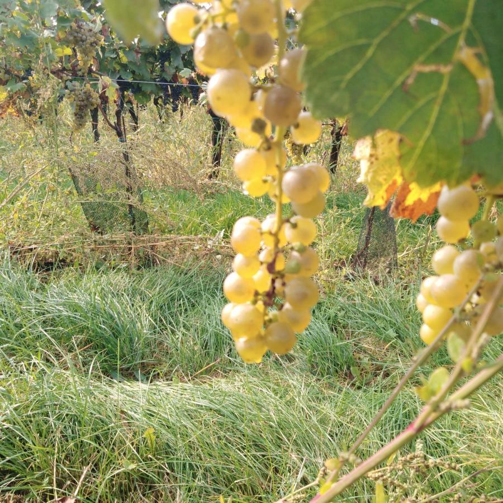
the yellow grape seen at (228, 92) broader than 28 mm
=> no
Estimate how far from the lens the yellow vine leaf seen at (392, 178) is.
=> 27.1 cm
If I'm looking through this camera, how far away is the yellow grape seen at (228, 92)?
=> 25.5 cm
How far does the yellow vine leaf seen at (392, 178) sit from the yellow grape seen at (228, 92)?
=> 6.8 cm
